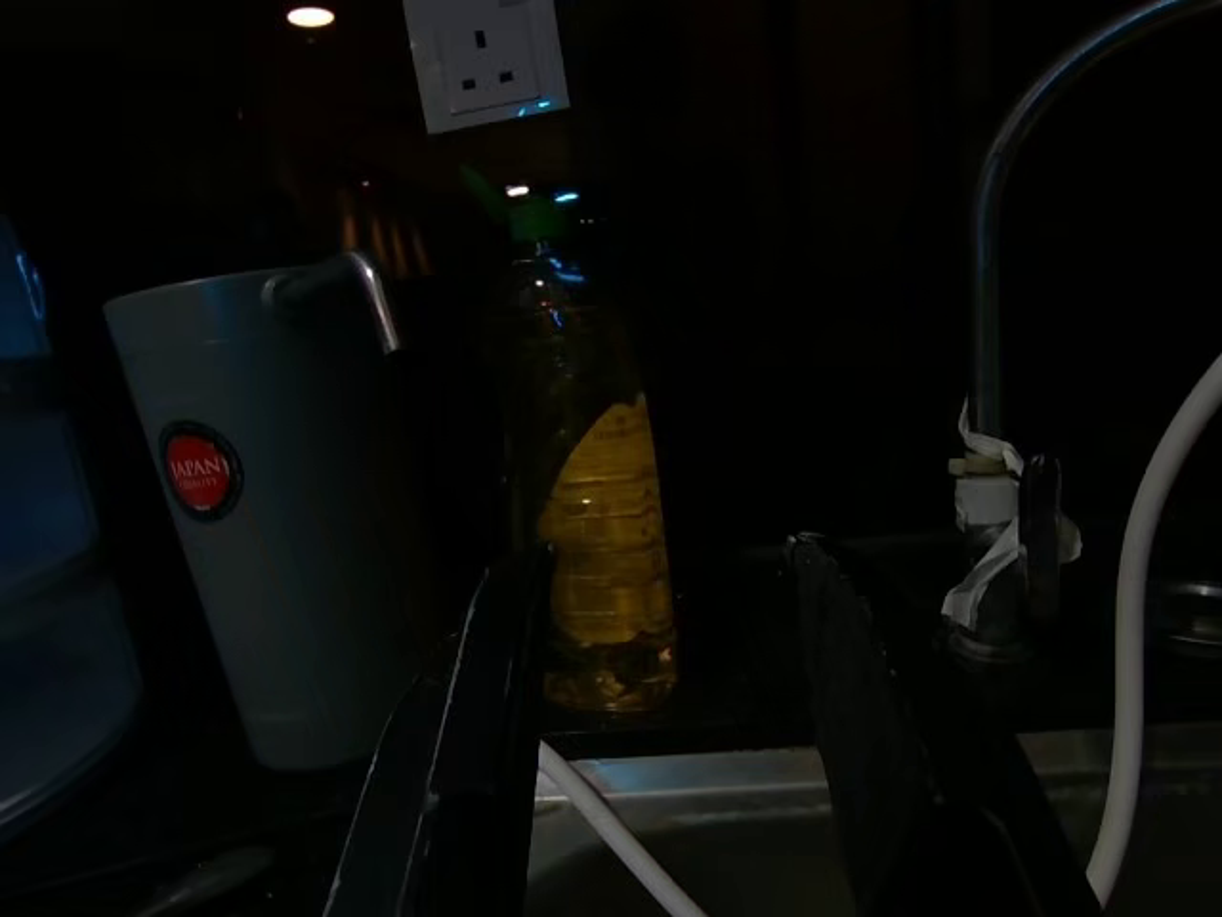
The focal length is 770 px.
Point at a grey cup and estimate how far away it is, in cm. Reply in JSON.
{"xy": [268, 516], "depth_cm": 34.3}
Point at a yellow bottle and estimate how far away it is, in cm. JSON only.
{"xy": [606, 556], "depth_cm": 40.2}
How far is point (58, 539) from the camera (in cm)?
41.0
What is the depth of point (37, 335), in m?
0.411
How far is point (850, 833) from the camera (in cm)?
8.0
